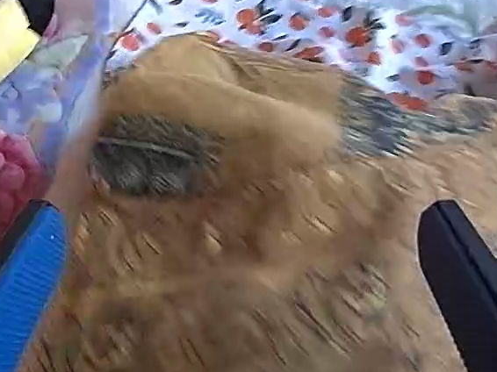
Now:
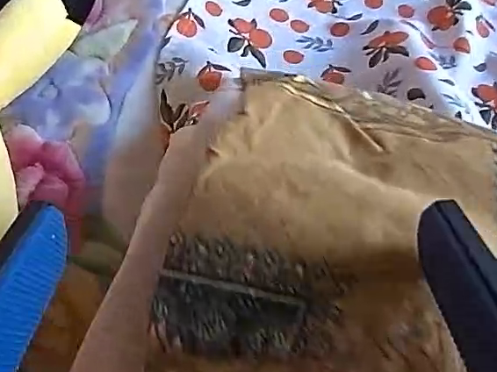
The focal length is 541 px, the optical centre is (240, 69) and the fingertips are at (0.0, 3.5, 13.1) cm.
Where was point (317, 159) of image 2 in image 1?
[208, 76]
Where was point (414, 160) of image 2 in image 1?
[278, 82]
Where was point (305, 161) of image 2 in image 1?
[198, 76]
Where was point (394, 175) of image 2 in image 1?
[265, 91]
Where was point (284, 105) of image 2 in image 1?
[188, 47]
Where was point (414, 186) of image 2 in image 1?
[277, 97]
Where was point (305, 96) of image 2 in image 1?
[204, 46]
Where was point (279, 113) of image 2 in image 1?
[184, 51]
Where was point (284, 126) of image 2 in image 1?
[186, 58]
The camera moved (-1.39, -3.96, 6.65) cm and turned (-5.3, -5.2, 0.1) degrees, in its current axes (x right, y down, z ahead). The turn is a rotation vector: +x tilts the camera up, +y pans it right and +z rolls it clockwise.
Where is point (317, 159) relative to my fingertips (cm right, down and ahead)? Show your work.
In image 1: (208, 76)
Lens distortion: small
Without the rotation = (208, 76) rotated by (5.3, 5.2, -0.1) degrees = (257, 26)
Shift in y = 26 - 159 = -133 px
Pixels from centre = 26 - 69 = -43 px
Depth = (focal length * move down - pixels from centre * move ahead) / shift = (541 * (-3.96) - (-43) * 6.65) / (-133) = (-2142.36 - (-285.95)) / (-133) = -1856.41 / (-133) = 14.0 cm
Right of the camera = (x - centre x) * depth / focal length = (317 - 240) * 14.0 / 541 = 2.0 cm
Down from the camera = (y - centre y) * depth / focal length = (159 - 69) * 14.0 / 541 = 2.3 cm
From the fingertips = (right, down, depth) - fingertips = (2.0, 2.3, 14.0) - (0.0, 3.5, 13.1) = (2.0, -1.2, 0.9) cm
Between the fingers? maybe
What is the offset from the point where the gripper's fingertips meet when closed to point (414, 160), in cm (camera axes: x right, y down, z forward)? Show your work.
In image 1: (278, 82)
Lens distortion: small
Without the rotation = (278, 82) rotated by (5.3, 5.2, -0.1) degrees = (328, 32)
Shift in y = 32 - 160 = -128 px
Pixels from centre = 32 - 69 = -37 px
Depth = (focal length * move down - pixels from centre * move ahead) / shift = (541 * (-3.96) - (-37) * 6.65) / (-128) = (-2142.36 - (-246.05)) / (-128) = -1896.31 / (-128) = 14.8 cm
Right of the camera ≈ 5.0 cm
Down from the camera ≈ 2.6 cm
From the fingertips = (right, down, depth) - fingertips = (5.0, 2.6, 14.8) - (0.0, 3.5, 13.1) = (5.0, -0.9, 1.7) cm
Between the fingers? no
